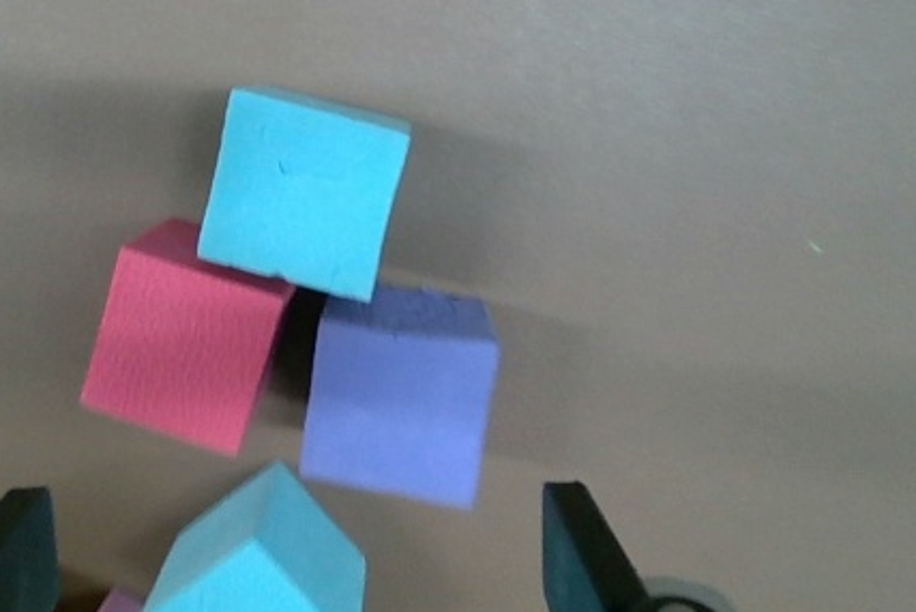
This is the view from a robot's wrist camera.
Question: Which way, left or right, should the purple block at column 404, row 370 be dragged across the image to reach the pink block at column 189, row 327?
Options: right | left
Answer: left

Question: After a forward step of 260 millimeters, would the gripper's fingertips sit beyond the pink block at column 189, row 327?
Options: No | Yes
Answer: Yes

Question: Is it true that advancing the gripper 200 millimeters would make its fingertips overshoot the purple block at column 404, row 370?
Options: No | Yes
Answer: Yes

